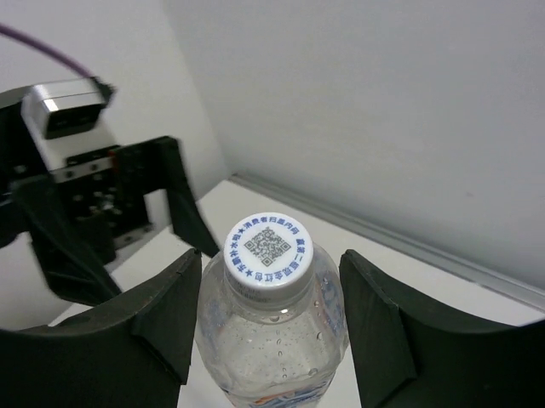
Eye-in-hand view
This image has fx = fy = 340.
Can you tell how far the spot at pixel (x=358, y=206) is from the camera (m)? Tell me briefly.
Around 0.831 m.
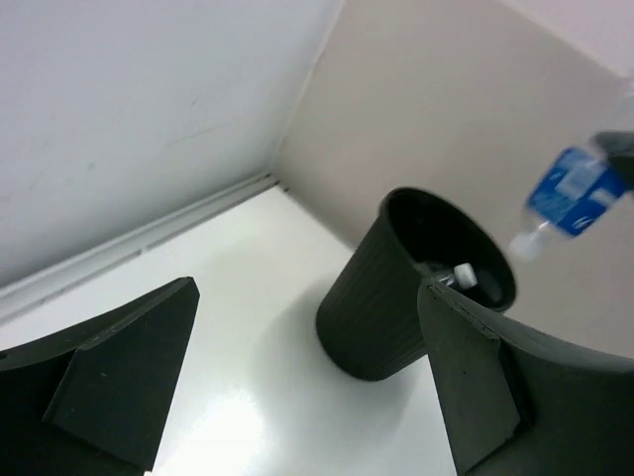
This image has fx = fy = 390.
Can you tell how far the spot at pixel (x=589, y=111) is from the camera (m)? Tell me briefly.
Around 0.636 m.
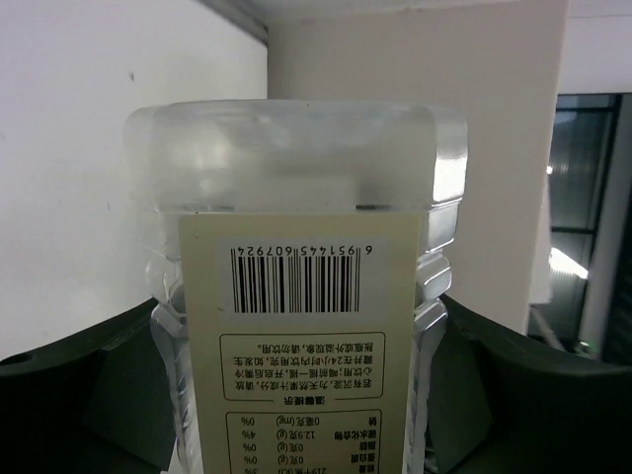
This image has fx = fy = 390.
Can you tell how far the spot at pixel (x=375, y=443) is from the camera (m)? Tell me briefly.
Around 0.096 m.
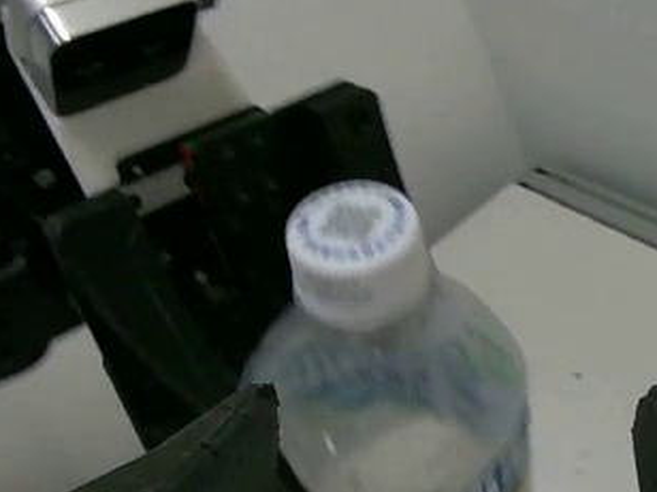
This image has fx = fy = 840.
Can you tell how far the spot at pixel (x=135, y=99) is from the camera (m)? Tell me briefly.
Around 0.262 m.
